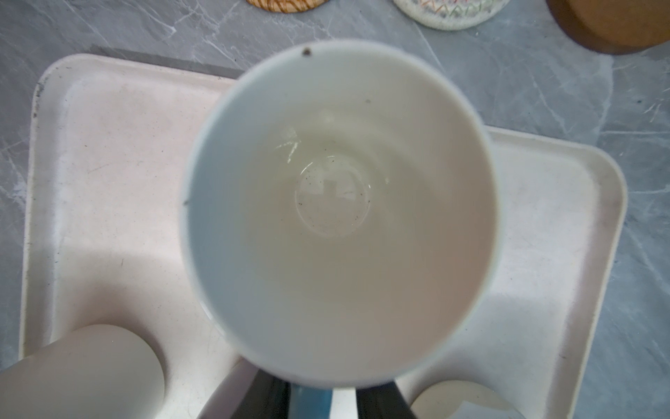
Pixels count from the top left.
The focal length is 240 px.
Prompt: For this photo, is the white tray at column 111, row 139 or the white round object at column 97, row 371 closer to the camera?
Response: white round object

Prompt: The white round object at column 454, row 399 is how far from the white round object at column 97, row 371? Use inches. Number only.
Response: 8.5

